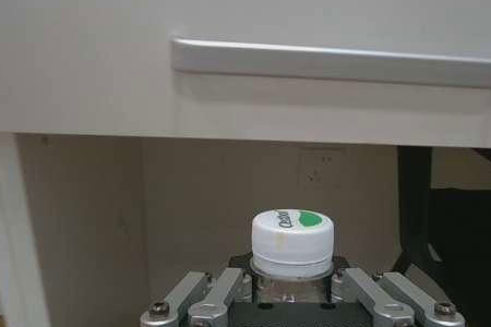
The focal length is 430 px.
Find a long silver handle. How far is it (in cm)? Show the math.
Pixel: (199, 56)
Edges: (344, 80), (346, 49)
Size in pixels = sqrt((346 - 344)**2 + (80 - 49)**2) = 31 px
Physical size ~ 1.9 cm
Depth = focal length * physical size / size in pixels = 430 * 1.9 / 31 = 26.4 cm
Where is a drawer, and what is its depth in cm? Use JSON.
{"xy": [66, 23], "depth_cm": 24.7}
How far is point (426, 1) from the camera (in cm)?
26.5
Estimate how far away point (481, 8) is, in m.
0.27
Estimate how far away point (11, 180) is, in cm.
29.6
